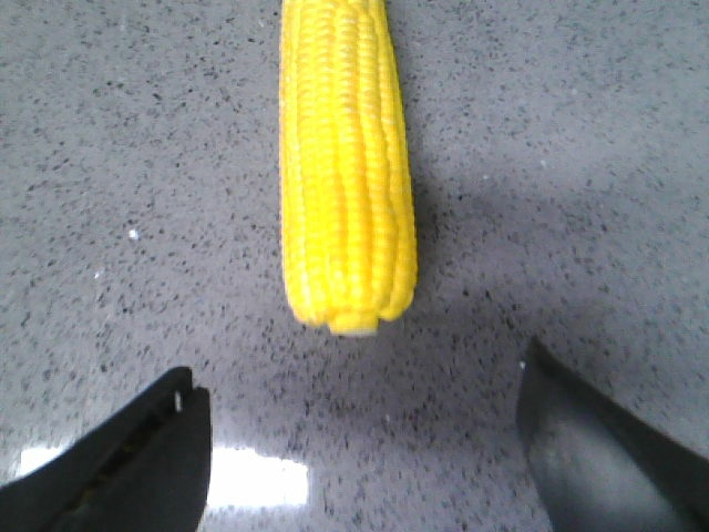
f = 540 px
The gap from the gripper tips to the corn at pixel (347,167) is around 102 mm.
